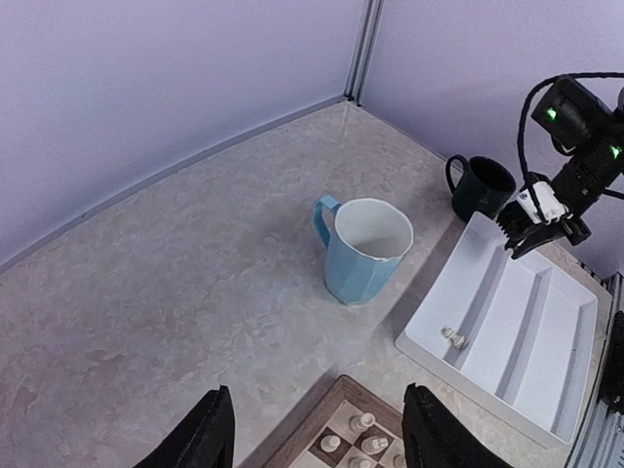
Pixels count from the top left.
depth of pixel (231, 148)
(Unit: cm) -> 56.8 centimetres
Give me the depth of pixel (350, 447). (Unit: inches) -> 10.9 inches
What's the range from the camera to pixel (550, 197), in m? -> 0.314 metres
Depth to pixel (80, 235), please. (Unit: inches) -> 16.2 inches
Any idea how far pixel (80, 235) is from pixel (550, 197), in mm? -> 598 millimetres
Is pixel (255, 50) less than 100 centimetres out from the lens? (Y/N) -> Y
